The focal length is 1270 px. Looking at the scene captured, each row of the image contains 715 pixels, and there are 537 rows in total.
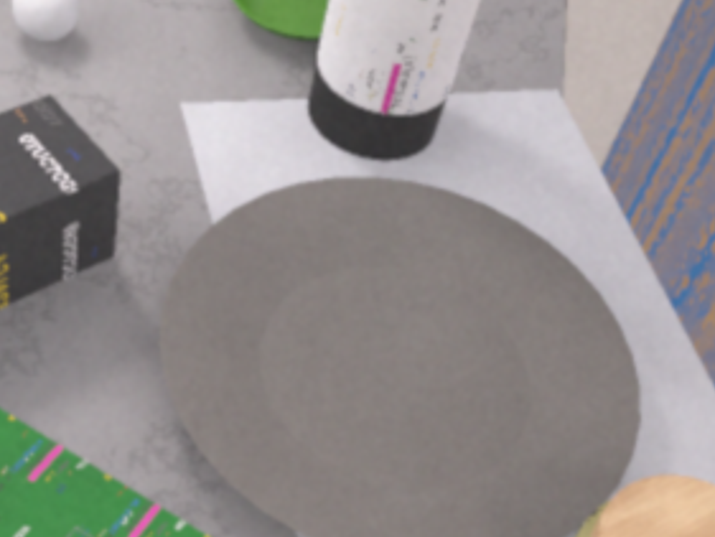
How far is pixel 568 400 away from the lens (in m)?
0.711

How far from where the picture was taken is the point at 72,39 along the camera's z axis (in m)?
0.848

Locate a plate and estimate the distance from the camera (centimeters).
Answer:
[400, 372], 70.8 centimeters

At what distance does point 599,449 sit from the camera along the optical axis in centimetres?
68.3

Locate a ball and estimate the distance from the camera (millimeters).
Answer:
(44, 6), 810 millimeters

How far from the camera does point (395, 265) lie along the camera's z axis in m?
0.761

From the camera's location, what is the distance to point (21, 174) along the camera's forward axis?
26.03 inches

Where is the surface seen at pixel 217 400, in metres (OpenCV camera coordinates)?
(-0.073, 0.069, 0.658)

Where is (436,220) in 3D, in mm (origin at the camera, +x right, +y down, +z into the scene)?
(48, -29, 778)

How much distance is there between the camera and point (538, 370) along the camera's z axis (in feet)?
2.386

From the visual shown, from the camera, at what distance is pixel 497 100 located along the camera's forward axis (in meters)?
0.892

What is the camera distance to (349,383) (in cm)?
69.6
